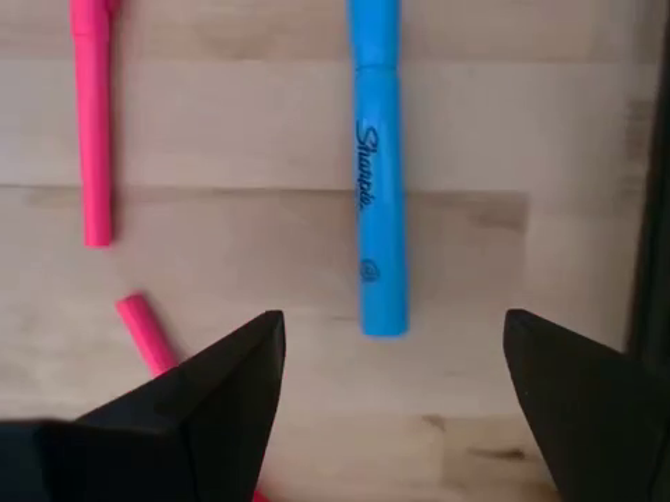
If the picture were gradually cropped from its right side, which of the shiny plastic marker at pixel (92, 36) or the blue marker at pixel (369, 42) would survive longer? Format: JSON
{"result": "the shiny plastic marker"}
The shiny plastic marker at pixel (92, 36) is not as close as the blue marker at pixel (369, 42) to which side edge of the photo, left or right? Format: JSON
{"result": "right"}
